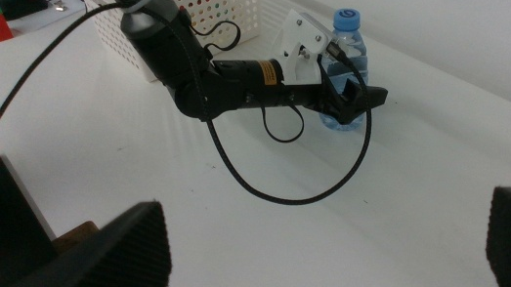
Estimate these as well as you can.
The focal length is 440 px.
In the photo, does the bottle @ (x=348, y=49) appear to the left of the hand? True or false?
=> false
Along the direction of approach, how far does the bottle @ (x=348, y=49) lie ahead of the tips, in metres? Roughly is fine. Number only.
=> 0.43
